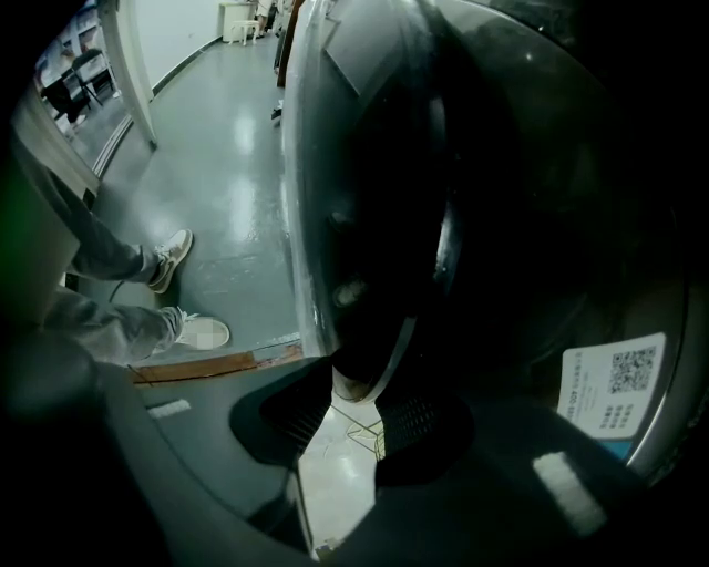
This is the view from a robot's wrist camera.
Estimate the distance from the camera to the point at (237, 291).
[A] 54.6 cm
[B] 119.1 cm
Answer: [A] 54.6 cm
So how far away from us is the point at (228, 246) in this picture?
[A] 114.2 cm
[B] 56.3 cm
Answer: [B] 56.3 cm
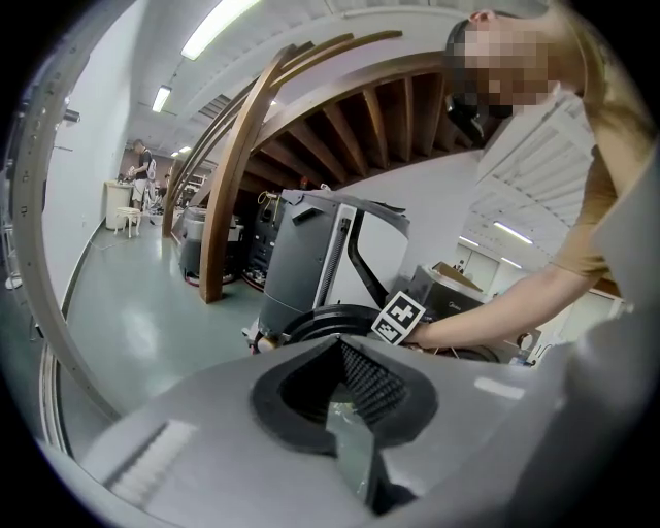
Estimate the distance from the camera to the point at (468, 206).
[A] 65.3 cm
[B] 98.3 cm
[C] 148.1 cm
[D] 223.0 cm
Answer: [C] 148.1 cm
So how far away from us is the point at (223, 300) in this picture?
[A] 118.7 cm
[B] 174.6 cm
Answer: [A] 118.7 cm
